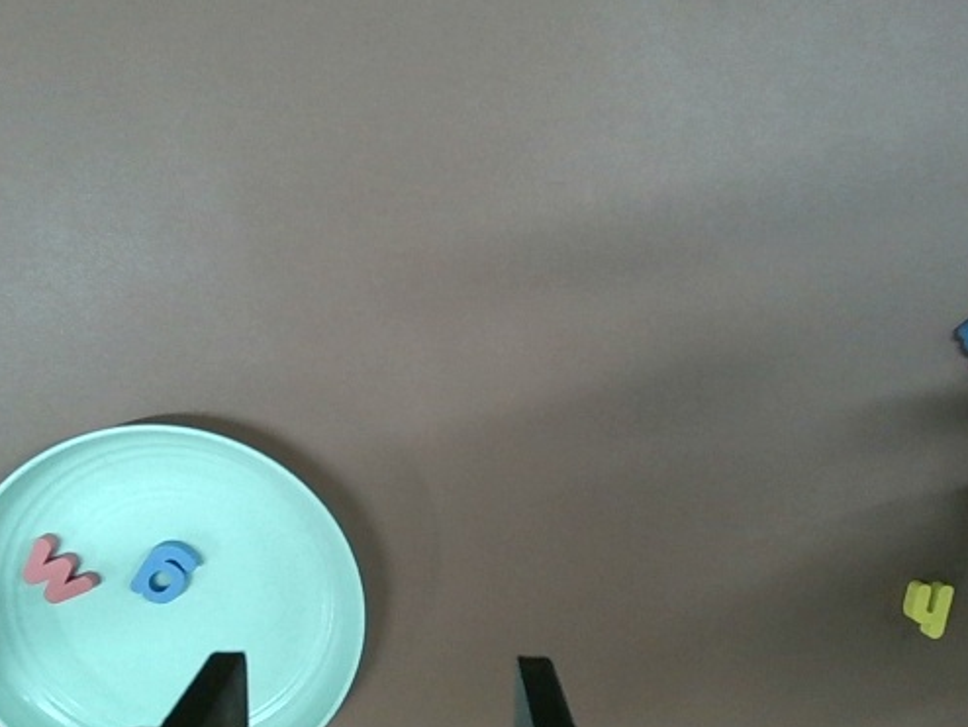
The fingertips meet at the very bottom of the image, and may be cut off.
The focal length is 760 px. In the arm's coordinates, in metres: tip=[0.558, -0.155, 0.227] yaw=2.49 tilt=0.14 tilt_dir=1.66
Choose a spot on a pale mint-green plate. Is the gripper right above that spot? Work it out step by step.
Pale mint-green plate: pixel (71, 673)
Going straight down, the gripper lands at: (365, 464)
Offset right in the picture ≈ -0.158 m
Offset up in the picture ≈ -0.106 m
Picture right, in the arm's axes = (cos(yaw), sin(yaw)) = (cos(2.49), sin(2.49)) = (-0.795, 0.606)
Picture up, in the arm's axes = (-sin(yaw), cos(yaw)) = (-0.606, -0.795)
Move = offset right · picture right + offset up · picture up = -0.158 · (-0.795, 0.606) + (-0.106) · (-0.606, -0.795) = (0.190, -0.011) m
Target = tip + move = (0.558, -0.155) + (0.190, -0.011) = (0.748, -0.166) m
Distance to move = √(0.190² + (-0.011)²) = 0.190 m
Lined up (within 0.02 m)? 0.190 ≥ 0.02, so no
